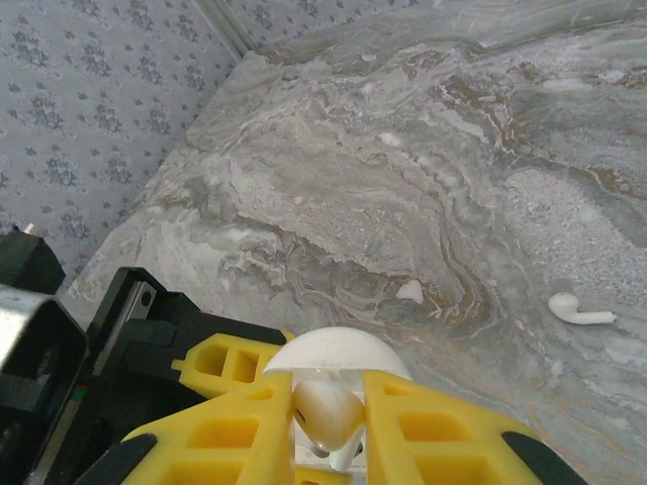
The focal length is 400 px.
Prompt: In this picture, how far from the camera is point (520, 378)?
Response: ~8.8 inches.

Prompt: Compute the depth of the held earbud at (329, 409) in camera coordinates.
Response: ~3.4 inches.

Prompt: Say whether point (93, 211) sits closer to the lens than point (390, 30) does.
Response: No.

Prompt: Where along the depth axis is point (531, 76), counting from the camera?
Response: ~13.8 inches.

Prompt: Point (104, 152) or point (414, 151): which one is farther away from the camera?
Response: Point (104, 152).

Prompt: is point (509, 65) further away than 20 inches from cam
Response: No.

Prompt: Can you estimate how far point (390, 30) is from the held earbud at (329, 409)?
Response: ~21.6 inches.

